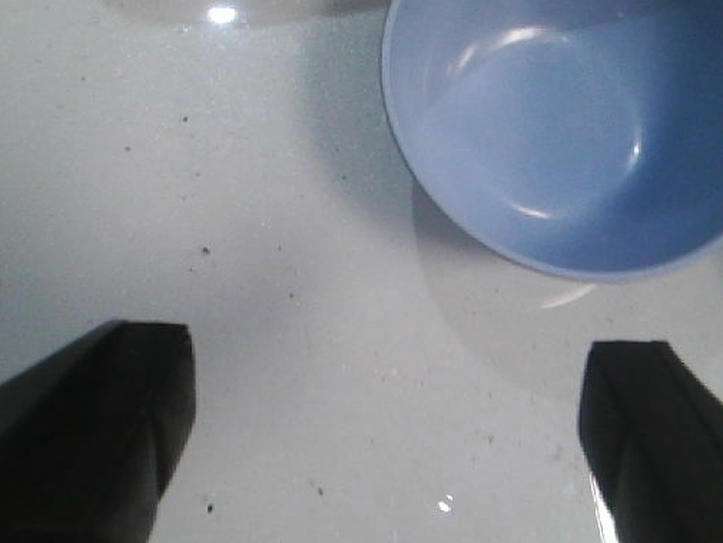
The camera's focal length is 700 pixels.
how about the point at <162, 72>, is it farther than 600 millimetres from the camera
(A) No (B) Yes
(A) No
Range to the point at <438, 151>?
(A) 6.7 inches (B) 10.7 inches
(B) 10.7 inches
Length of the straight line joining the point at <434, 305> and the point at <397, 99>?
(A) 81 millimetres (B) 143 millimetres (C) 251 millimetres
(A) 81 millimetres
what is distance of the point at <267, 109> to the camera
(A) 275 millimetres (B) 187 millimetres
(A) 275 millimetres
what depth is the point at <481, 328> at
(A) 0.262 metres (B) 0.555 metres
(A) 0.262 metres
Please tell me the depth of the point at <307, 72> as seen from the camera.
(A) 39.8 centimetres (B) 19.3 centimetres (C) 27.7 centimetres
(C) 27.7 centimetres
